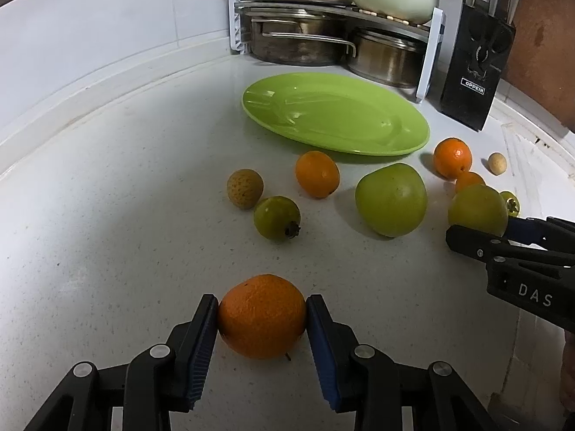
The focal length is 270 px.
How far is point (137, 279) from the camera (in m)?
0.154
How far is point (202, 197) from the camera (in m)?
0.199
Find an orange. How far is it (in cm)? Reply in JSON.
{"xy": [262, 315], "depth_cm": 10.0}
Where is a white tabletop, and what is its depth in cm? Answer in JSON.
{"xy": [90, 242], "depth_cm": 17.2}
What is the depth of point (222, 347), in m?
0.129
